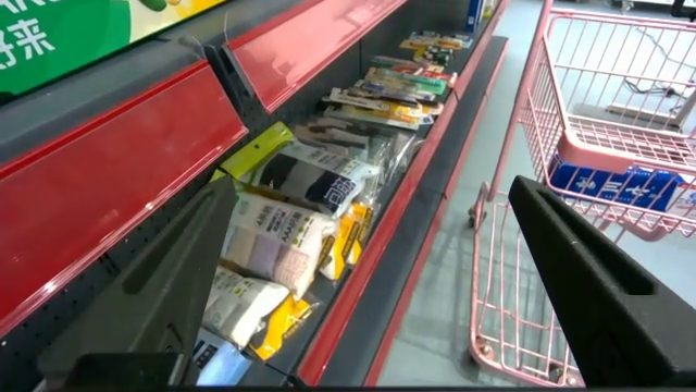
Q1. The point at (159, 101) or the point at (287, 268): which one is farther away from the camera?
A1. The point at (287, 268).

Q2. Check which of the point at (285, 150) and the point at (457, 44) is farther from the camera.
A2. The point at (457, 44).

Q3. Tell me the distance from the viewpoint to the point at (19, 256). In m, please. No need to be exact.
A3. Approx. 0.11m.

Q4. distance from the point at (19, 256) to the point at (285, 150) in m? No need to be exact.
A4. Approx. 0.54m.

Q5. Please report the distance between the lens and the point at (380, 60). In m, please. No need to be exact.
A5. Approx. 1.13m.

Q6. How far from the point at (287, 268) is the point at (425, 337) in m? No need to be exact.
A6. Approx. 0.64m.

Q7. Estimate how far from the lens the point at (425, 337) is. In m, please. No need to be exact.
A7. Approx. 1.01m.

Q8. Checking: how far is the point at (380, 60) from the point at (457, 44) in m? No need to be exact.
A8. Approx. 0.30m.

